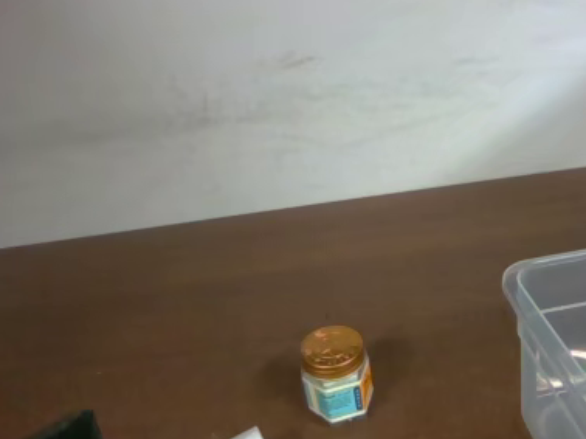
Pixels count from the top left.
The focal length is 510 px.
the jar length estimate (mm) ... 61
the jar depth from viewpoint (mm) ... 308
the jar grip opening (mm) ... 43
